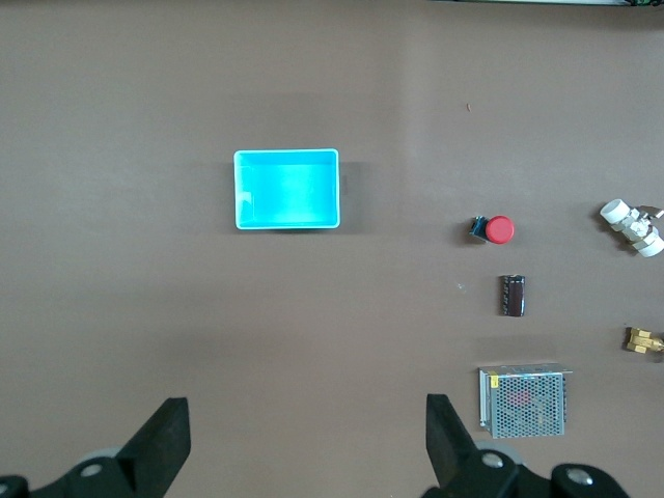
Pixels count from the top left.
1. Depth estimate for pixel 197,224, please. I need it in centimetres.
I'd say 63 centimeters.
2. What's the depth of pixel 57,355 in this frame in centimetres?
Around 65 centimeters.
3. Pixel 306,29 is less than 100 centimeters from camera, true?
yes
4. Is pixel 48,110 more than 100 centimeters from where the picture was taken?
no
